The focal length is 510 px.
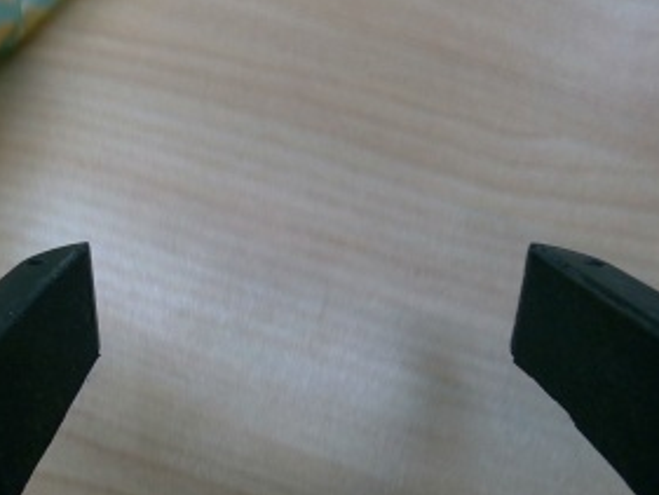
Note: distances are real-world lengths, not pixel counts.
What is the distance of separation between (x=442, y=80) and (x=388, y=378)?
0.09 meters

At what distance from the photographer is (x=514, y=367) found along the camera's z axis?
0.418 feet

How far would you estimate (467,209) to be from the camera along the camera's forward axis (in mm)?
141

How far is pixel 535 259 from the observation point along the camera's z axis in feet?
0.30

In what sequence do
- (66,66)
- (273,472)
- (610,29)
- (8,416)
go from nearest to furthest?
(8,416), (273,472), (66,66), (610,29)

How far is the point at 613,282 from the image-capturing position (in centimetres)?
8.2

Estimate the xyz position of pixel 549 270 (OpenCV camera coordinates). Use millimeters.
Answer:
(36, 4, 89)

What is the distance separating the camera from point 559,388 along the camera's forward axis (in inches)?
3.54

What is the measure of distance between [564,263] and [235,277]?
73mm

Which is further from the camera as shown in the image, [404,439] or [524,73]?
[524,73]

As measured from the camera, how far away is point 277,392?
118 mm

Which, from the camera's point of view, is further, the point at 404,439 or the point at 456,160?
the point at 456,160

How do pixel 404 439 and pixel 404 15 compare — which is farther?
pixel 404 15

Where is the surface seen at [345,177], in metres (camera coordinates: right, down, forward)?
(0.004, -0.019, 0.140)

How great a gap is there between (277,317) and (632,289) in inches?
2.87

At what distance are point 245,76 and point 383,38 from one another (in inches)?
1.76

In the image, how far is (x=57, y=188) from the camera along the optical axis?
13.0cm

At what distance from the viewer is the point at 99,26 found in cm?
15.1

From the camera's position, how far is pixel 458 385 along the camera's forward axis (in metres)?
0.12

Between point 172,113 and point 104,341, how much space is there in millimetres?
67

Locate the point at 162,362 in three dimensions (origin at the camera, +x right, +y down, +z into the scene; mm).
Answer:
(-40, 27, 118)

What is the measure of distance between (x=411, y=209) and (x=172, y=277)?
65mm

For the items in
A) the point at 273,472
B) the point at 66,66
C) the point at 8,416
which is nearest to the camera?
the point at 8,416
